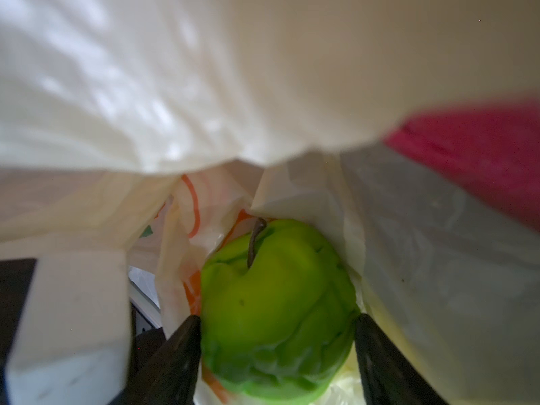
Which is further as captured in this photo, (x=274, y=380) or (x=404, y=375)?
(x=274, y=380)

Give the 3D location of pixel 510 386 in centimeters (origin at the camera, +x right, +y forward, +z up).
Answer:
(9.3, 8.5, -6.6)

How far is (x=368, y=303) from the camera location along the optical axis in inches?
4.28

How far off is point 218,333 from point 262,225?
4.4 centimetres

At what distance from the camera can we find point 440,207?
88 millimetres

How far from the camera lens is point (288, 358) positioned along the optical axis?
85 millimetres

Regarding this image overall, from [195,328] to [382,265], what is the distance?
8.4 cm

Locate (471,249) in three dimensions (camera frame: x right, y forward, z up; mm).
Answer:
(78, 85, -17)

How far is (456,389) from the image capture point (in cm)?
9.6

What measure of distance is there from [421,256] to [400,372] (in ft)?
0.160

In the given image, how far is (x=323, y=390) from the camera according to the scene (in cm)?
9.2

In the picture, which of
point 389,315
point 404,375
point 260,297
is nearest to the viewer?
point 404,375

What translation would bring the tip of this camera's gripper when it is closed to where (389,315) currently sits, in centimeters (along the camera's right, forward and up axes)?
(5.2, 1.1, -0.1)

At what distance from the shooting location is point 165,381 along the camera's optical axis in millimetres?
69

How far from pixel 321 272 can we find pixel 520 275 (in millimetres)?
71

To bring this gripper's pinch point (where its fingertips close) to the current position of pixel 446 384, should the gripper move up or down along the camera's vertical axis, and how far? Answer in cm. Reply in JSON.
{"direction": "down", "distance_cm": 2.6}

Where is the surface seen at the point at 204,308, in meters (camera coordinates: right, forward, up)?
(-0.027, 0.097, -0.041)

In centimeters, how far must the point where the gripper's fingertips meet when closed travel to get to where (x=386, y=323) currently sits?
5.3

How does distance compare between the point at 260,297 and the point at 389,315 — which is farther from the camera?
the point at 389,315

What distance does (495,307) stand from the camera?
0.085 meters

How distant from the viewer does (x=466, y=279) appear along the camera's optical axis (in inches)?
3.47

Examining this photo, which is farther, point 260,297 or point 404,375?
point 260,297

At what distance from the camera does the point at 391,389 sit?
0.067 meters

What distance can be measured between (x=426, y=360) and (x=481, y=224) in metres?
0.063

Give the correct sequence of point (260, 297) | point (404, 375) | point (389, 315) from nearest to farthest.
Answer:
point (404, 375)
point (260, 297)
point (389, 315)

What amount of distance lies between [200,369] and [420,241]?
4.14 inches
